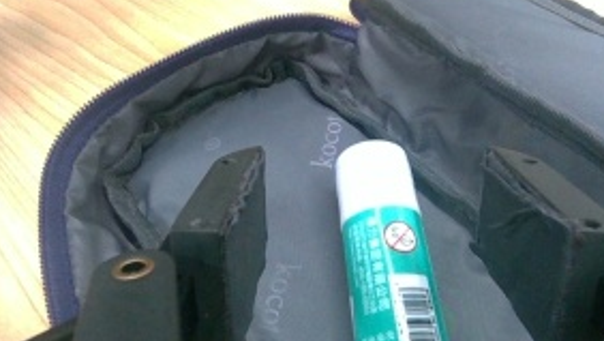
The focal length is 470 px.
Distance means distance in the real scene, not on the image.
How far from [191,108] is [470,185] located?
0.384ft

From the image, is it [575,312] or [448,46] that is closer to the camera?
[575,312]

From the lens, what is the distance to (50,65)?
0.254 m

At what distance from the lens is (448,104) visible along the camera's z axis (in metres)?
0.163

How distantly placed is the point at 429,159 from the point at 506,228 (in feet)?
0.288

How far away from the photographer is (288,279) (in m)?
0.154

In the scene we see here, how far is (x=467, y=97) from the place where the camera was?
15.5cm

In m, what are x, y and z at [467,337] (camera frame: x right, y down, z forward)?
(0.049, 0.049, 0.134)

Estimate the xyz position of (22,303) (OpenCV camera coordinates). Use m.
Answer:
(-0.099, 0.047, 0.173)

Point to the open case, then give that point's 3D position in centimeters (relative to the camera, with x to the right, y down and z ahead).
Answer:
(566,82), at (8.7, -2.9, 14.6)

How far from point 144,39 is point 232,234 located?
21.2 centimetres

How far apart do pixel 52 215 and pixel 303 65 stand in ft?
0.370

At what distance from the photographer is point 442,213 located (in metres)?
0.159

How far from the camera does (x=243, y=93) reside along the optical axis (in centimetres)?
20.6

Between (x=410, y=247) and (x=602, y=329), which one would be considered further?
(x=410, y=247)

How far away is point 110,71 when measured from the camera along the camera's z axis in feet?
0.798

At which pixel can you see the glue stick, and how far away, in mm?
[393,275], 125 mm

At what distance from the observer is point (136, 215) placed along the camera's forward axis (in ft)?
0.559

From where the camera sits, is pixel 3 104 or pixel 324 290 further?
pixel 3 104
